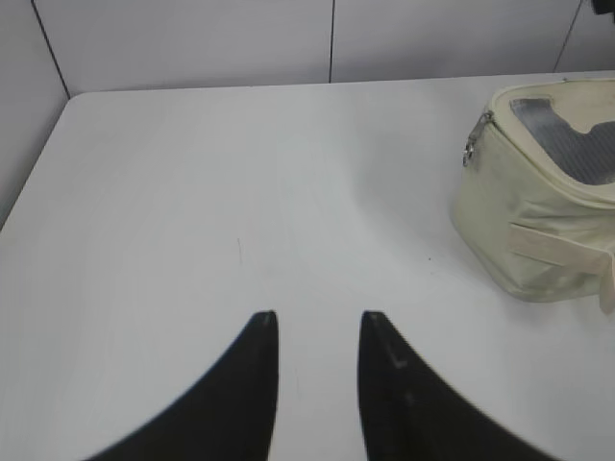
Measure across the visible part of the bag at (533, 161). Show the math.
Actual span ≈ 19.6 cm
Opposite edges: (533, 84), (533, 302)
Span in the image = 302 - 84 = 218 px
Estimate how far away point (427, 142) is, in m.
0.620
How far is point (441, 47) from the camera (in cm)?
74.5
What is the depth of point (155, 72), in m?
0.704
